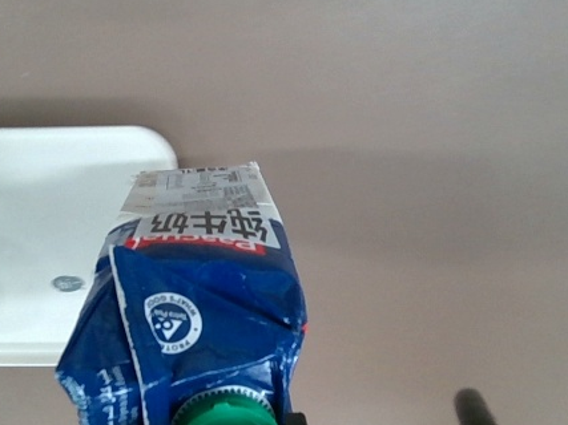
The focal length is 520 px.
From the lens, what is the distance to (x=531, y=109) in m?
0.430

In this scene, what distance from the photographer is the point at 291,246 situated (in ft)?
1.478

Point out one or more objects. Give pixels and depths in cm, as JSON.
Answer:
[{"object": "milk", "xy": [189, 395], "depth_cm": 12.4}, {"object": "tray", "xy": [11, 195], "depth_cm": 41.3}]

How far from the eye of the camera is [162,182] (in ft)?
0.853

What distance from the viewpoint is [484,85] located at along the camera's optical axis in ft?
1.382

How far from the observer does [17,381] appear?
47.4cm

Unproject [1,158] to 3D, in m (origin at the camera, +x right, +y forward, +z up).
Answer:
(-0.230, 0.403, 0.044)

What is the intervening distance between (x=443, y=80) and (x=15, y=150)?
344mm

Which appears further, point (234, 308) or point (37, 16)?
point (37, 16)

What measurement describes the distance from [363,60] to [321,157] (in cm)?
8.0

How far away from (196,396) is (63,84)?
341mm

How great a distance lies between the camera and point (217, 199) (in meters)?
0.220

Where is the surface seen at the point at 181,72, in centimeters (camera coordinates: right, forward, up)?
(-8.0, 39.9, 10.7)

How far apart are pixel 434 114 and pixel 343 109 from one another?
7.2 cm

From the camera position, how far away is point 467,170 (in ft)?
1.449

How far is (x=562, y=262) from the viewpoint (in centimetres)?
47.5

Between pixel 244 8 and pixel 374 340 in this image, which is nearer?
pixel 244 8
